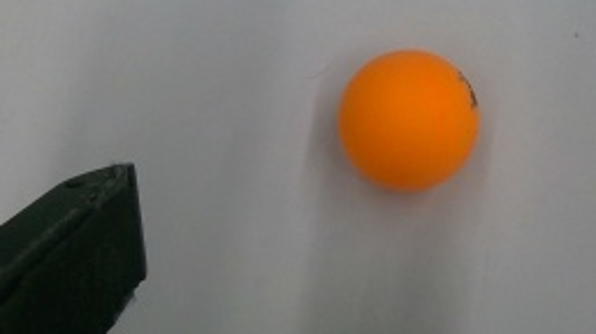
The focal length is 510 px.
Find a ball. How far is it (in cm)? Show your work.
Location: (409, 119)
Edge pixels: (409, 49), (409, 191)
Size in the image = 191 - 49 = 142 px
True size ≈ 4.0 cm
Distance = focal length * true size / size in the image = 510 * 4.0 / 142 = 14.4 cm
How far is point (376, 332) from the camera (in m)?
0.160
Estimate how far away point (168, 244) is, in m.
0.175
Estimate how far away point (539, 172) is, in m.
0.165
